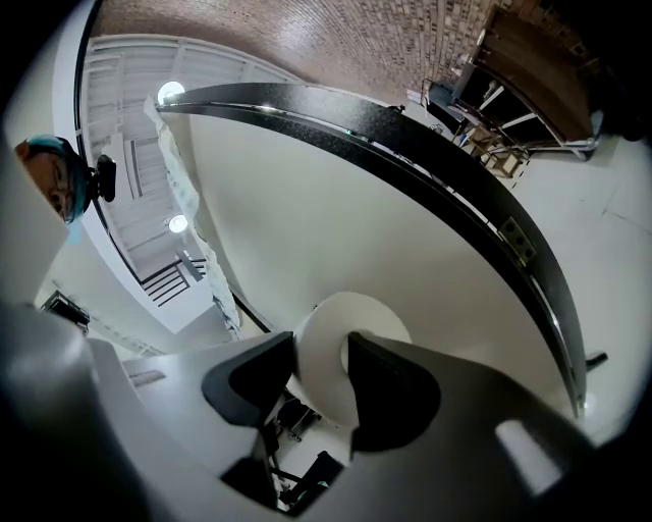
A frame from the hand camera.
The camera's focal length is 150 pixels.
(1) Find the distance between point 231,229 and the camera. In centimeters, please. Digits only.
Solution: 30.1
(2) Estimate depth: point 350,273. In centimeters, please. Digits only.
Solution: 16.5
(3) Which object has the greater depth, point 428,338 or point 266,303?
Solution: point 266,303
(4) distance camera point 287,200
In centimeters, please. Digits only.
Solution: 15.4
